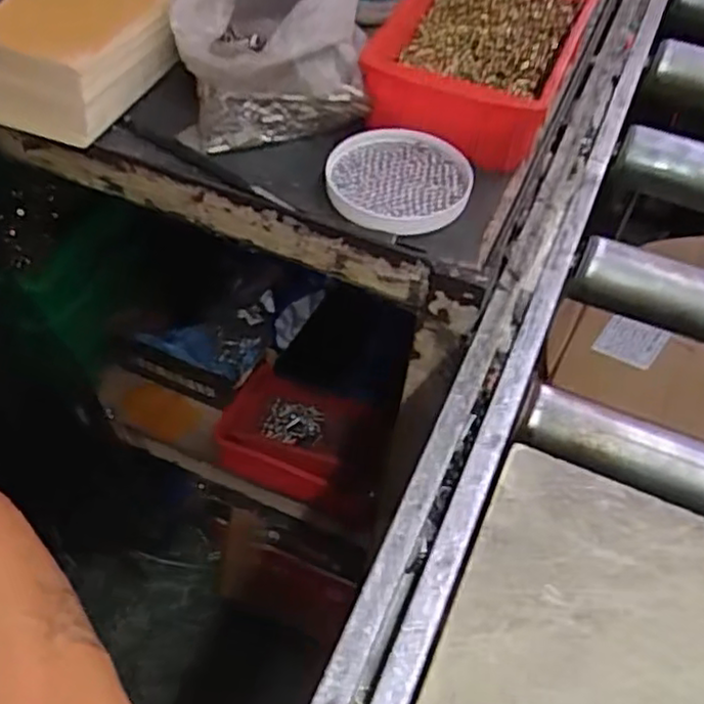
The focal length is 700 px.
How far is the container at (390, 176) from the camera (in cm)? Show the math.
Endpoints: (324, 182), (474, 182)
Physical size ≈ 10.4 cm
Size in pixels = 474 - 324 = 150 px
Distance = focal length * physical size / size in pixels = 700 * 10.4 / 150 = 48.5 cm
